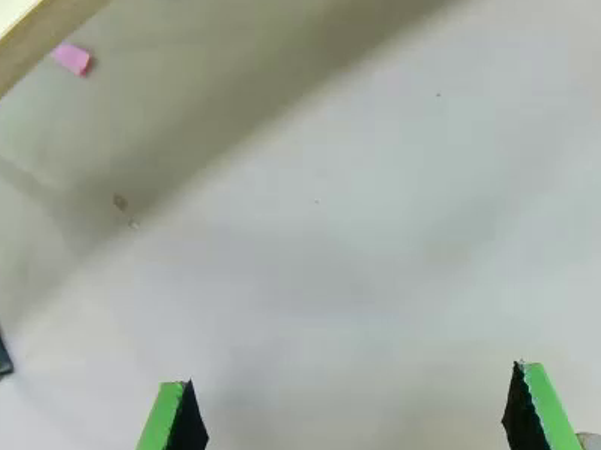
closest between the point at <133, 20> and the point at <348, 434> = point at <348, 434>
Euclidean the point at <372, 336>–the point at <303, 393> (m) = 0.040
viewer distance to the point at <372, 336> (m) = 0.230
